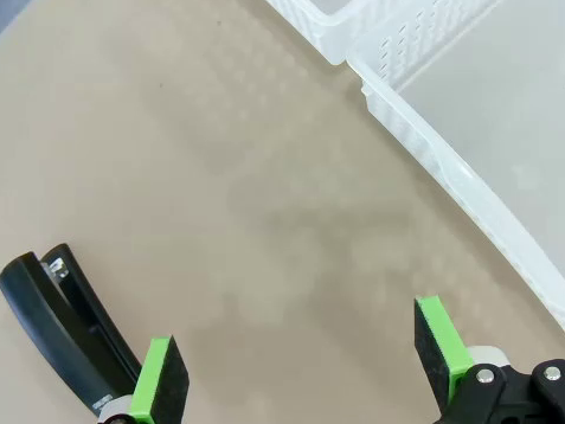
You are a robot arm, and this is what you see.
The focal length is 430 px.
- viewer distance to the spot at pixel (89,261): 0.25m
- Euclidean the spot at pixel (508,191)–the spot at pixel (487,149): 0.03m
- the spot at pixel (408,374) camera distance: 0.23m
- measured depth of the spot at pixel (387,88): 0.18m
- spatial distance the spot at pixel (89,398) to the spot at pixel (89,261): 0.09m
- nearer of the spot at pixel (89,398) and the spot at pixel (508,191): the spot at pixel (89,398)
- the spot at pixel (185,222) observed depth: 0.25m
